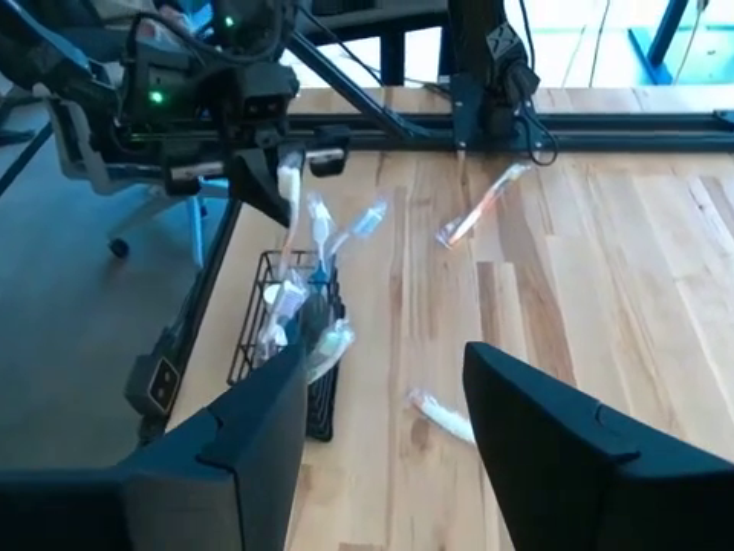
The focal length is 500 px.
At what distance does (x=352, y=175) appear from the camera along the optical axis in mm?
722

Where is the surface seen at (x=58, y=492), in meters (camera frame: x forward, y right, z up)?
(0.033, -0.022, -0.015)

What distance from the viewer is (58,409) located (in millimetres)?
1386

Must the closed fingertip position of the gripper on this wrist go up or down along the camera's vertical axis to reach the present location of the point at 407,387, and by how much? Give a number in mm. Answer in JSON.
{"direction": "down", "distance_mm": 95}

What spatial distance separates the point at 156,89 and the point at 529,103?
1.758 feet

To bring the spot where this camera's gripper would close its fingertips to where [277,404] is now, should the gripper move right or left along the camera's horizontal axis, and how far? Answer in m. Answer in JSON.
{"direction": "left", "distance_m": 0.020}

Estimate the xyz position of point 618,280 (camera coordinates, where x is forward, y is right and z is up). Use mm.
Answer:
(578, 289, -6)

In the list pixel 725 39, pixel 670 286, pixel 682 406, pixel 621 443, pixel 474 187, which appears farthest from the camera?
pixel 725 39

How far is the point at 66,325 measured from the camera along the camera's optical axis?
62.12 inches

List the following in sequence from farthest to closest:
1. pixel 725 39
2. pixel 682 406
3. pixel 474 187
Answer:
pixel 725 39 > pixel 474 187 > pixel 682 406

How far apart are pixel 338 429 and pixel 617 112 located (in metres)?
0.645

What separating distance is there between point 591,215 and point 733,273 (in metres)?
0.166

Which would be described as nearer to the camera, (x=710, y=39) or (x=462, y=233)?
(x=462, y=233)

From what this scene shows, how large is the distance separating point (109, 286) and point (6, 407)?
476 millimetres

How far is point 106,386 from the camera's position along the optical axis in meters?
1.428

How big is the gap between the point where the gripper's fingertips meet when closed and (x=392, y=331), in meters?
0.438

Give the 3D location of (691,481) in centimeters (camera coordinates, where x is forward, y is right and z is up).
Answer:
(4.8, 3.1, -2.0)

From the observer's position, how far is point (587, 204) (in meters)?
0.662

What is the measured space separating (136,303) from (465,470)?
146.3 centimetres

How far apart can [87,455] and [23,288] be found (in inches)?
29.53

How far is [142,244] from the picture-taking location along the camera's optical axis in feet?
5.905

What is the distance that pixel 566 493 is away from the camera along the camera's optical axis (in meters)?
0.068

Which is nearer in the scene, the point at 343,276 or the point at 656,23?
the point at 343,276

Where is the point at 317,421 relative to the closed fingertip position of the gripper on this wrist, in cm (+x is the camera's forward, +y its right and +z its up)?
(34.5, -5.2, -11.7)

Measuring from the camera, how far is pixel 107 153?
1373 millimetres

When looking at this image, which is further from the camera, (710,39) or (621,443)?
(710,39)

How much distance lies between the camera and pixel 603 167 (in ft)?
2.324
